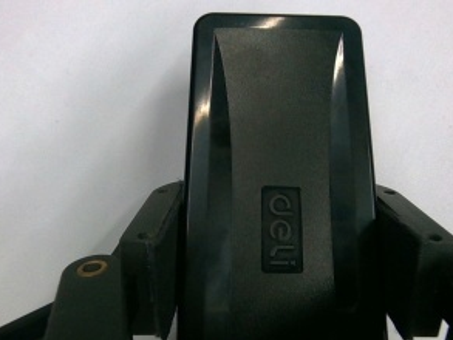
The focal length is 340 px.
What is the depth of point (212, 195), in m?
0.078
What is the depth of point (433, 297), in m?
0.066
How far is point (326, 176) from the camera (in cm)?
8.0
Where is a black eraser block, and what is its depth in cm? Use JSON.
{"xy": [279, 192], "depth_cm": 7.8}
